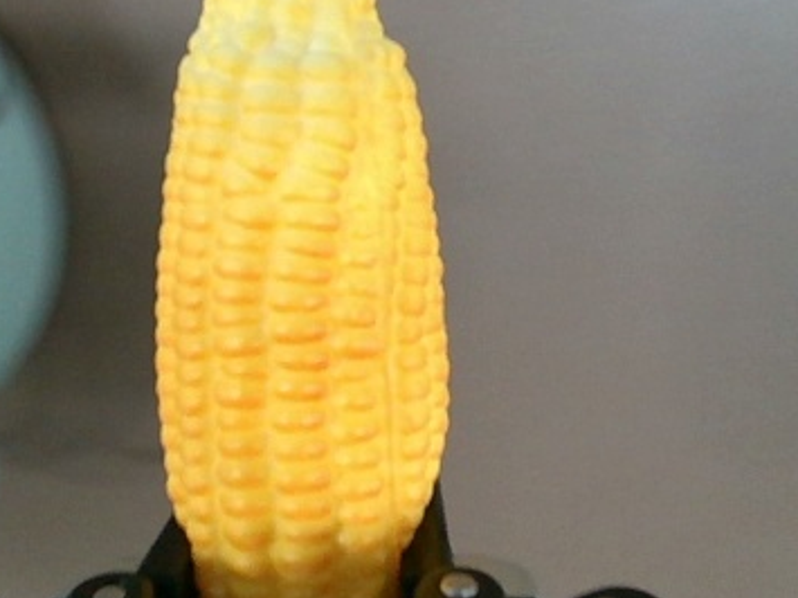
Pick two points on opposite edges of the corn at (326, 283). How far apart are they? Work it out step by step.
True span ≈ 4.1 cm
Edge pixels: (158, 283), (441, 283)
Span in pixels = 441 − 158 = 283 px
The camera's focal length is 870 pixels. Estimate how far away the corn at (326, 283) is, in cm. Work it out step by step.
Depth = focal length × true span / span in pixels = 870 × 4.1 / 283 = 12.6 cm
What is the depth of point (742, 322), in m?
0.39
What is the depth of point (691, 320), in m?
0.40
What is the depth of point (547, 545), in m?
0.43
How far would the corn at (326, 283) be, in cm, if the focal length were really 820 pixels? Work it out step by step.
Depth = focal length × true span / span in pixels = 820 × 4.1 / 283 = 11.9 cm
